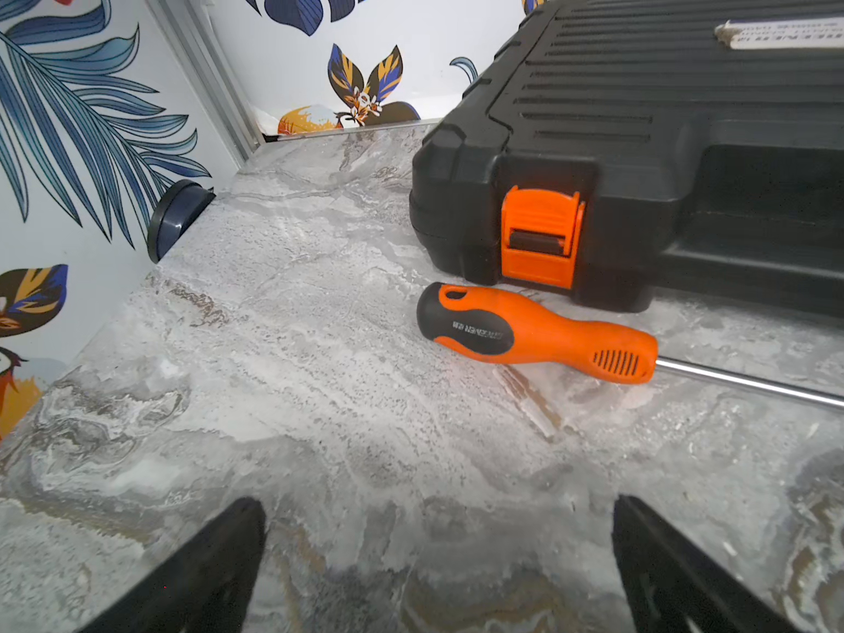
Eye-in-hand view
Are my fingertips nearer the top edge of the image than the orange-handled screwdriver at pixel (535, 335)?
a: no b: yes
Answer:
a
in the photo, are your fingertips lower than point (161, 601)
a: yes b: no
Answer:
b
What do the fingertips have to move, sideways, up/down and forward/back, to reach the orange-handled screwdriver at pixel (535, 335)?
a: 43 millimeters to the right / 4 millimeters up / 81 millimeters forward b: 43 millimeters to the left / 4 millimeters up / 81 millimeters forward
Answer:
a
